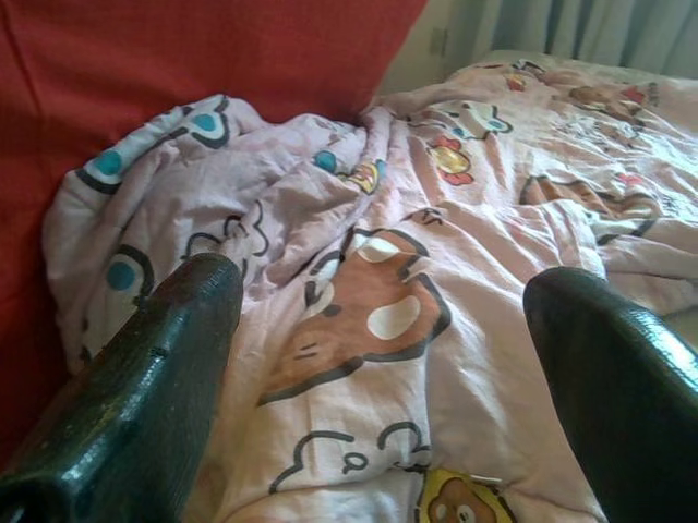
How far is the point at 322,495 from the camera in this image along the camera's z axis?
0.260 meters

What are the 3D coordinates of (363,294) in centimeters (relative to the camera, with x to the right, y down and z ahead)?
(1.3, 2.9, 38.4)

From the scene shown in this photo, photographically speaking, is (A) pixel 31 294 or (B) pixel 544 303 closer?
(B) pixel 544 303

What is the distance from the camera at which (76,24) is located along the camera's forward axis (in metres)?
0.338

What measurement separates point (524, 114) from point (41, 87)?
2.836 ft

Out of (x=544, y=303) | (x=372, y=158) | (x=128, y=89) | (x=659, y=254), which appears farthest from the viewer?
(x=372, y=158)

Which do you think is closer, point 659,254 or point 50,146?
point 50,146

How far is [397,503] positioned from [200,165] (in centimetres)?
36.0

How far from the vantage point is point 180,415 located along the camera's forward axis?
6.7cm

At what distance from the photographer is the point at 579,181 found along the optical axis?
2.280ft

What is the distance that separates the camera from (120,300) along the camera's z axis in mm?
415

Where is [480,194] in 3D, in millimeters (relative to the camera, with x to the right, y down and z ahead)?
(194, -99, 651)

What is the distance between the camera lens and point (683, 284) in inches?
18.84

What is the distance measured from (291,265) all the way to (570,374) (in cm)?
38.6

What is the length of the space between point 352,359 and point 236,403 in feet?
0.356

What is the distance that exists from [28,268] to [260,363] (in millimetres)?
250

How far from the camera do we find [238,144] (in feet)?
1.613

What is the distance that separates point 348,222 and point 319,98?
0.315 meters

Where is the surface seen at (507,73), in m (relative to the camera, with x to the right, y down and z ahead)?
(0.407, -0.482, 1.122)

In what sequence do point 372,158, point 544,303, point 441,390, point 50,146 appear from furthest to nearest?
point 372,158 → point 50,146 → point 441,390 → point 544,303

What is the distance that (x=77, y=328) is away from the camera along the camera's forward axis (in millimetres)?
442

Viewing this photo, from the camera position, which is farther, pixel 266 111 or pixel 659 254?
pixel 266 111

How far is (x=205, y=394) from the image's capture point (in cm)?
7.9
